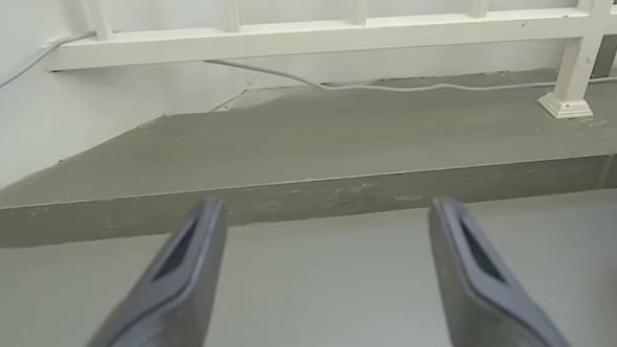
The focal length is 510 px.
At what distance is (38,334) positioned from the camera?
0.649m

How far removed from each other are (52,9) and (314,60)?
0.487m

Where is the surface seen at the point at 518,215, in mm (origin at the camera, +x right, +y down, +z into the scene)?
(335, 67, 812)

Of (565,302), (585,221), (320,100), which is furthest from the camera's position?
(320,100)

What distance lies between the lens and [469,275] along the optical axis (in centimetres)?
8.3

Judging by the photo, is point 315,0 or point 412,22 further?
point 315,0

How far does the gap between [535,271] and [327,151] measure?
36.4 centimetres

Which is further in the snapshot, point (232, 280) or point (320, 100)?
point (320, 100)

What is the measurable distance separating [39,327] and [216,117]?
1.507 feet

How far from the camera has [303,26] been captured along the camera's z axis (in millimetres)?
792

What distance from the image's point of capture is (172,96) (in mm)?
967

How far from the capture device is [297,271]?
731 millimetres

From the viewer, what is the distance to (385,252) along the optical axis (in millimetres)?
754

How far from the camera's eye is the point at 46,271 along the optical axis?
29.15 inches

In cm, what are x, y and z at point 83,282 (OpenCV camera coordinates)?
(-32.1, 15.6, 72.2)

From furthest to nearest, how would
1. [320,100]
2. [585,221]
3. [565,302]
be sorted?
[320,100]
[585,221]
[565,302]

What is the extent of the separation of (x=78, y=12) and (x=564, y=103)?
2.722 ft

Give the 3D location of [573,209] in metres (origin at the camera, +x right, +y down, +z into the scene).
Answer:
(0.429, 0.058, 0.820)

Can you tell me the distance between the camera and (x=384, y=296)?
68.8cm

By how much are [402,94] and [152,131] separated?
1.573 feet

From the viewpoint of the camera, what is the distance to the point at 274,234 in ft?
2.605

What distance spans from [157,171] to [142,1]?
0.286m

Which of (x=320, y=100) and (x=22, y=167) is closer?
(x=22, y=167)
